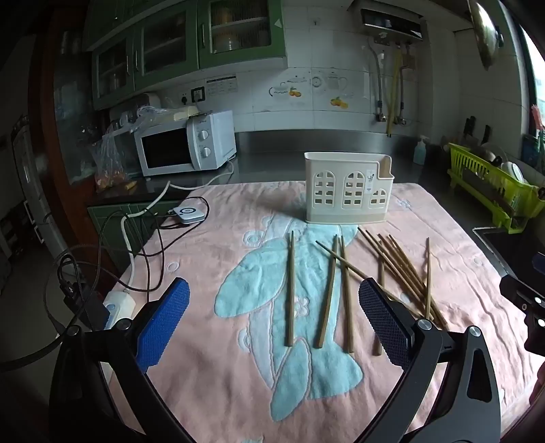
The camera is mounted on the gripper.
distance camera point (375, 106)
Reply in plain English.
In camera coordinates, point (375, 106) has a depth of 37.9 in.
How far off is point (375, 106) from point (302, 375)? Reply in plain English.
Point (302, 375) and point (375, 106) sit about 49.1 in from each other.
Checking: how far is point (281, 373) from point (436, 229)? Reply in plain English.
Point (281, 373) and point (436, 229) are 17.8 in apart.
What's the depth of point (300, 355) in this frame? Reply in plain English.
The camera depth at point (300, 355) is 8.4 in.
Tell me by how much point (436, 229) is farther from the camera than point (281, 373). Reply in plain English.
The difference in camera distance, point (436, 229) minus point (281, 373), is 7.7 in.
Work out how far point (302, 375) is from the camera's viewpoint. Reply in plain English.
The distance from the camera to point (302, 375) is 7.5 in.
Not the pixel distance, the real one: how far is point (129, 234) from point (300, 355)? Reply in plain English.
The vector from point (129, 234) to point (300, 355) has a length of 39.4 in.
From the camera, how far is point (306, 74)? Reply in plain English.
Point (306, 74) appears at a camera distance of 36.1 in.
